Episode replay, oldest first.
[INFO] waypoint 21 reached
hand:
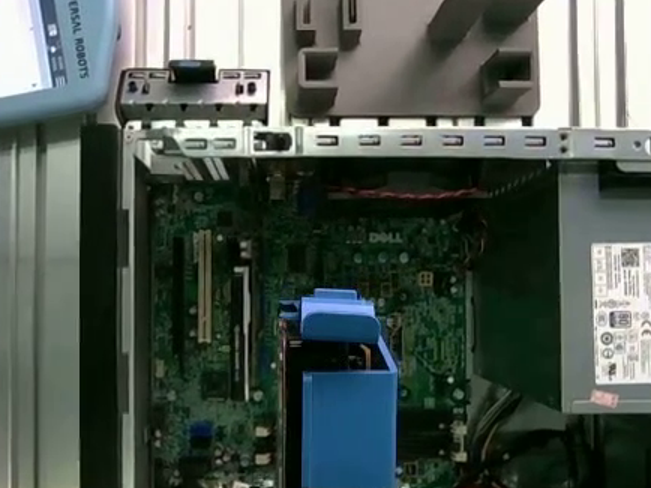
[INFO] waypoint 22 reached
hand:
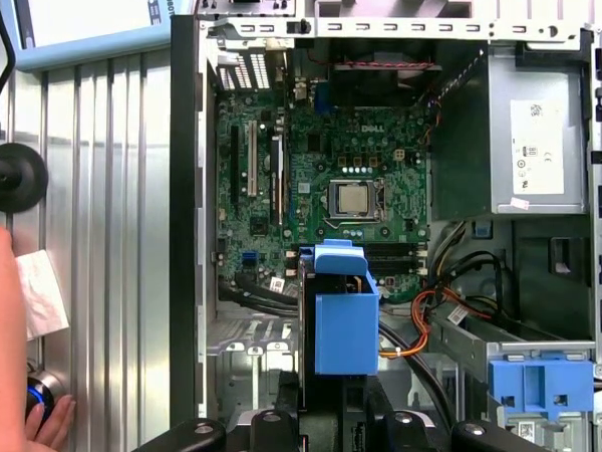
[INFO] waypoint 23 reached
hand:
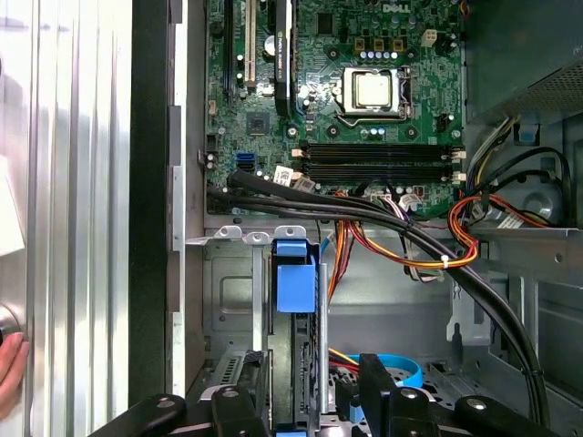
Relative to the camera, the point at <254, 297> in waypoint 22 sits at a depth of 0.401 metres.
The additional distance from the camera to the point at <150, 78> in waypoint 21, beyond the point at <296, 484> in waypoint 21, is 0.227 metres.
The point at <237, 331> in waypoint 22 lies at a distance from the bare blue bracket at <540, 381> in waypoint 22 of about 0.262 metres.
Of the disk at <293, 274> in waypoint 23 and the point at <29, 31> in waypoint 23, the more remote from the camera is the point at <29, 31> in waypoint 23.
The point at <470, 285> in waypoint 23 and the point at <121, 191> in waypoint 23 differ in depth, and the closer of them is the point at <470, 285> in waypoint 23.
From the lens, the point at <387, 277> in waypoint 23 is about 0.355 metres away.
